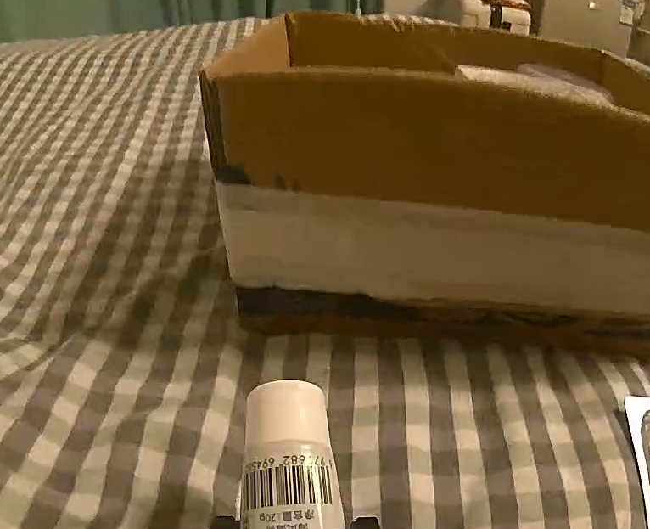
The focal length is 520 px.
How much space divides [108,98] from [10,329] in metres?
0.305

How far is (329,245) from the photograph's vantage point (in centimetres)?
18.7

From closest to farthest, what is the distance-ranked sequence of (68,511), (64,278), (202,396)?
(68,511) < (202,396) < (64,278)

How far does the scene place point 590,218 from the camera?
0.172m

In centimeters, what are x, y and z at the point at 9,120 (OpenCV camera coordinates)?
(-28.5, -15.3, 41.7)

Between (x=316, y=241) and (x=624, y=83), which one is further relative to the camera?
(x=624, y=83)

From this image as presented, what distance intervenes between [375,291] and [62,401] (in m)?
0.120

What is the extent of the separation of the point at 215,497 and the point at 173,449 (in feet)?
0.068

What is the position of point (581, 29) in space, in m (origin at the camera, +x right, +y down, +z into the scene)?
(0.945, -0.945, 1.664)

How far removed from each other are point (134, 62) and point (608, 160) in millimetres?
499

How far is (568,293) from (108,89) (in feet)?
1.464

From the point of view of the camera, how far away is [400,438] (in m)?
0.169

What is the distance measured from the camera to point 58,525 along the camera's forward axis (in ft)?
0.382

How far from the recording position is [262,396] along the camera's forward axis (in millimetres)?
119

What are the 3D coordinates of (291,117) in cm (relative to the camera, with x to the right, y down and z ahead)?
(-1.0, -4.7, 16.2)

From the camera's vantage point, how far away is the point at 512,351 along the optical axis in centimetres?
20.9

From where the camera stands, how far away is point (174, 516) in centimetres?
13.7

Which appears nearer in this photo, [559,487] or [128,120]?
[559,487]

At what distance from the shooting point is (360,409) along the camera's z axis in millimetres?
180

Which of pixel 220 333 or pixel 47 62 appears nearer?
pixel 220 333

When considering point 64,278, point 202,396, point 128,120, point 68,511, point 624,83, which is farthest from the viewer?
point 128,120

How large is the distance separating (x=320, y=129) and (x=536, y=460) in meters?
0.130

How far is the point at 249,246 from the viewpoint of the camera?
19.3 centimetres
